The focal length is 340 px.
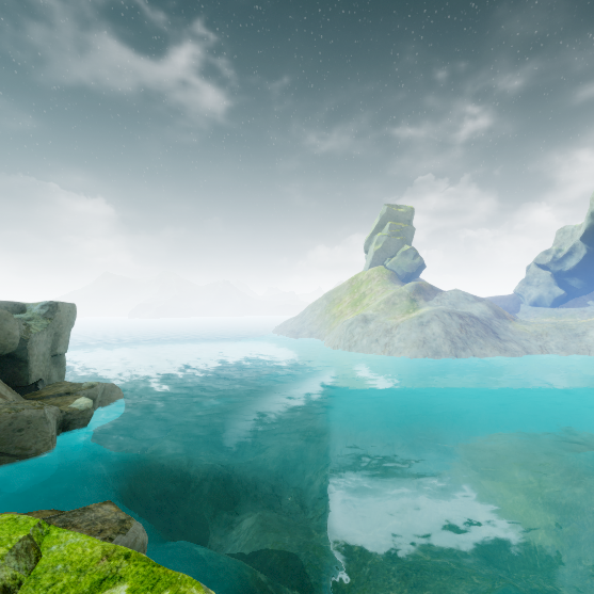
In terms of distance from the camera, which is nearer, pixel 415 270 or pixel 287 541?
pixel 287 541

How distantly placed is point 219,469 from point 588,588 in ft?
65.0

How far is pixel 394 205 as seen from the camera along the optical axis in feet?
223

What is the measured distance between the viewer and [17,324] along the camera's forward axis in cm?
1584

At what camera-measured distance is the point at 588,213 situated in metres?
50.3

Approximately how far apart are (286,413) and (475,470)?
16.5 metres

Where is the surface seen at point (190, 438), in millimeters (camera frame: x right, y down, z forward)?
(-8752, 11746, 29477)

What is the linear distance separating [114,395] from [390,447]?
17.2 meters

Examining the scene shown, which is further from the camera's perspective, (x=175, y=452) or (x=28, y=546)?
(x=175, y=452)

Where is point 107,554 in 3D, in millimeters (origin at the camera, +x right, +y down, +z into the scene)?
(-1484, 2021, 2871)

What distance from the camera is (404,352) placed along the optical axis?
3281cm

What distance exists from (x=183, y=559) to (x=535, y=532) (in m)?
17.6

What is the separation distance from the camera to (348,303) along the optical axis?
57.9 m

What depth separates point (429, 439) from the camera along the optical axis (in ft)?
79.5

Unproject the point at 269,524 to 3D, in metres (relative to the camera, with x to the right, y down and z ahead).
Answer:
(-1.39, 12.01, 18.77)

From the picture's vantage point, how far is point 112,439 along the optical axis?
122 ft

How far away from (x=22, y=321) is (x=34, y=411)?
820cm

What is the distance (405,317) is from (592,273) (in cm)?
4156

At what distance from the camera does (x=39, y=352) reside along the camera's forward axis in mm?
17960

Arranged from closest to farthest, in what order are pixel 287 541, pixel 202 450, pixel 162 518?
1. pixel 287 541
2. pixel 162 518
3. pixel 202 450

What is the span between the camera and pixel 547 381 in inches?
1045

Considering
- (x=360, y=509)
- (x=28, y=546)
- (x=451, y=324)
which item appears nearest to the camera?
(x=28, y=546)

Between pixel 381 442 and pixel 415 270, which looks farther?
pixel 415 270
